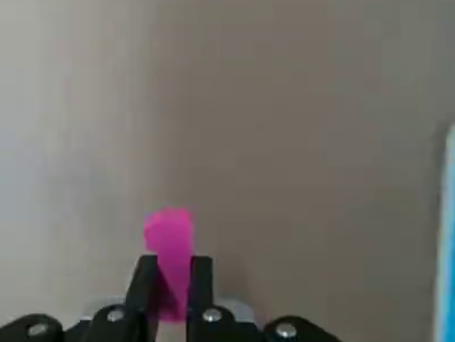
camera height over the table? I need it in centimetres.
approximately 20.2cm
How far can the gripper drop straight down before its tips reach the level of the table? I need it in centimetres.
approximately 5.6cm
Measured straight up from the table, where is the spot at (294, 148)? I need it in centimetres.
approximately 0.0cm
